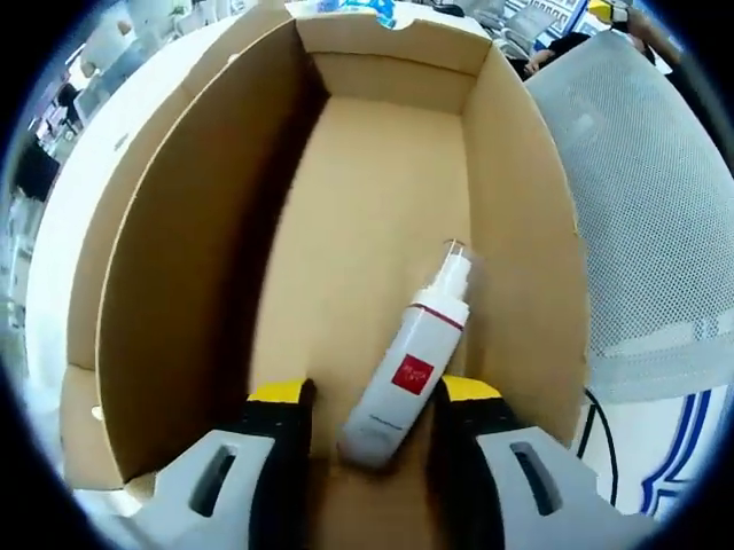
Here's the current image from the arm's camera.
> Guess how far the point at (244, 140) is from the lens.
A) 110 millimeters
B) 157 millimeters
A) 110 millimeters
> Compare the depth of the point at (435, 118) and the point at (360, 419); which is closer to the camera?
A) the point at (435, 118)
B) the point at (360, 419)
B) the point at (360, 419)
> please estimate depth for the point at (562, 352)
A) 60 millimeters
B) 118 millimeters
A) 60 millimeters
